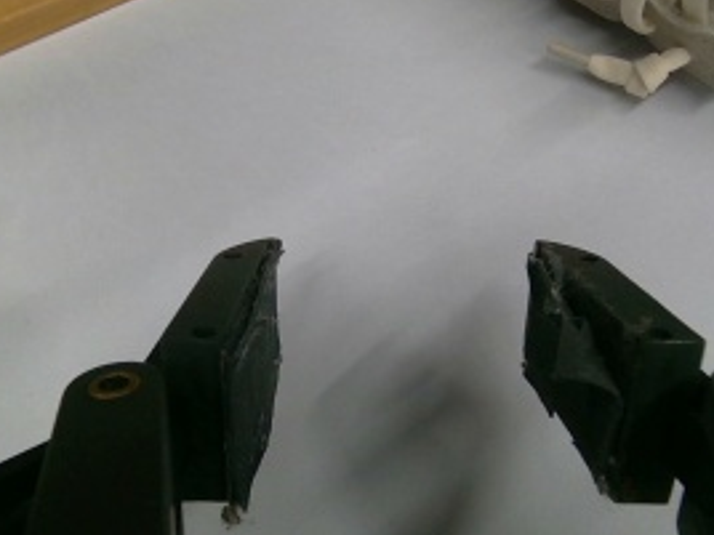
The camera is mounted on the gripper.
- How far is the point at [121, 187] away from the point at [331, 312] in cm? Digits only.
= 6.5
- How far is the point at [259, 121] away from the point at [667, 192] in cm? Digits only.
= 10.8
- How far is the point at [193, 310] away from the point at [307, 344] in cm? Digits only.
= 5.0
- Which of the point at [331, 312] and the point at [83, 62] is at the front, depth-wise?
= point at [331, 312]
